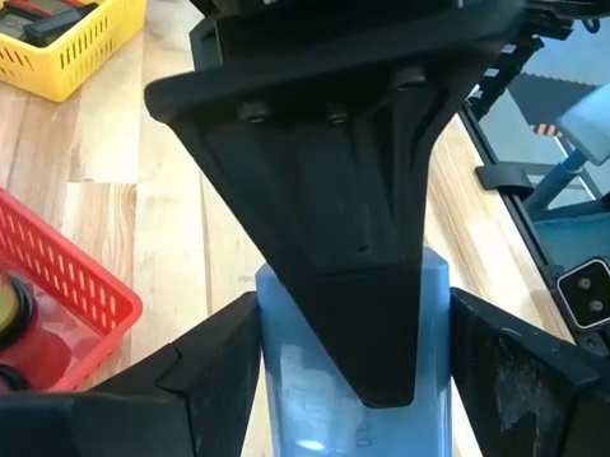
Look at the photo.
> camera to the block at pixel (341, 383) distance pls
about 0.095 meters
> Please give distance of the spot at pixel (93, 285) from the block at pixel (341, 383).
about 0.157 meters
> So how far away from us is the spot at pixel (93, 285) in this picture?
about 0.205 meters
